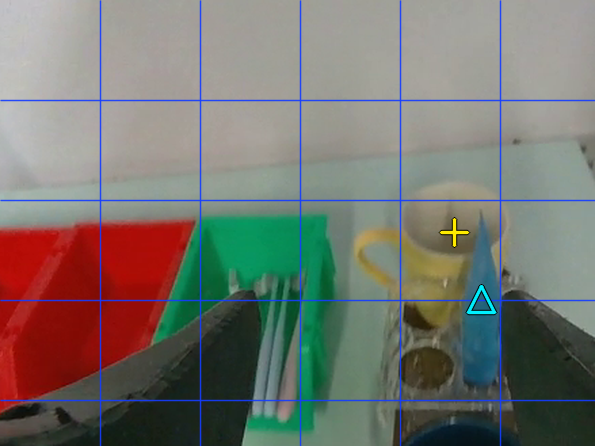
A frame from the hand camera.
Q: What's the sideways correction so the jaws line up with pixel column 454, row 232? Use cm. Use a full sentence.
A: Centering the tool tip on pixel column 454, row 232 calls for a sideways translation of 6.0 cm right.
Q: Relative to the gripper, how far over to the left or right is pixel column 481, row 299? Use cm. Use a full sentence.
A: Laterally, pixel column 481, row 299 lies away from the gripper tips by 6.4 cm right.
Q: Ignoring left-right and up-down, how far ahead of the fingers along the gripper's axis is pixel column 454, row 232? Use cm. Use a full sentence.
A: The remaining forward travel before the fingers are even with pixel column 454, row 232 is 21.8 cm.
